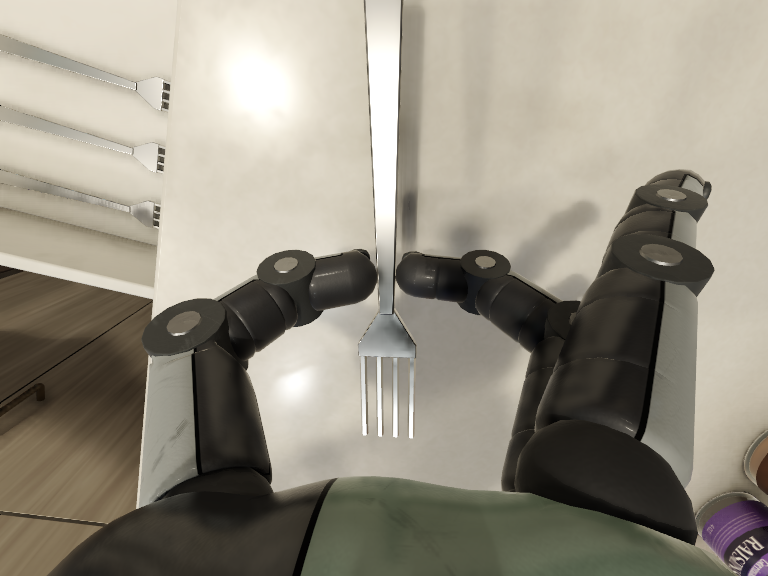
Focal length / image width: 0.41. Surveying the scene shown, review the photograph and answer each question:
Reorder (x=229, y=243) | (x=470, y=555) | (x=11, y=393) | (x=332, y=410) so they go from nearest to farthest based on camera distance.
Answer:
(x=470, y=555), (x=229, y=243), (x=332, y=410), (x=11, y=393)

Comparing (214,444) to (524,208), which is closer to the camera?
(214,444)

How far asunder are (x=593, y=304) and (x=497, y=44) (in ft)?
0.501

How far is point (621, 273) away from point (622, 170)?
15.7 centimetres

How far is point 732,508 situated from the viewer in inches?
10.66

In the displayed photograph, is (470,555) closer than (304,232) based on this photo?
Yes

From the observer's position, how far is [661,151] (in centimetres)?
18.1

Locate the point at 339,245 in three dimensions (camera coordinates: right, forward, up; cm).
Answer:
(-2.5, 18.6, 2.4)

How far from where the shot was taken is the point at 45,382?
0.638m

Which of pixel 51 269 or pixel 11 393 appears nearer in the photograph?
pixel 51 269

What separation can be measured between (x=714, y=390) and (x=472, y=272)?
0.265 m

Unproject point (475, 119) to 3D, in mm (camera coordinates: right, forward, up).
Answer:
(46, 169, 85)

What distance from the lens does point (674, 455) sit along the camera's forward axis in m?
0.040

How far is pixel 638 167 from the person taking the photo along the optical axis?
183mm

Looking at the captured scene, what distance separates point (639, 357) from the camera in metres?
0.048

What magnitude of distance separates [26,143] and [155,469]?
0.369 meters

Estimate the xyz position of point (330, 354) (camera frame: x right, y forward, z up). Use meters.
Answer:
(-0.033, 0.209, -0.042)

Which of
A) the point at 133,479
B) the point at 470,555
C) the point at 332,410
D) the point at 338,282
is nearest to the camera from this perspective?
the point at 470,555

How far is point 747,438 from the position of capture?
0.862ft

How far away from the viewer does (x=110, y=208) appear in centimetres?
30.0

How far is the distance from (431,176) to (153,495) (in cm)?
16.5

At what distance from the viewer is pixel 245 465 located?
64mm

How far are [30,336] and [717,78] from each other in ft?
3.677
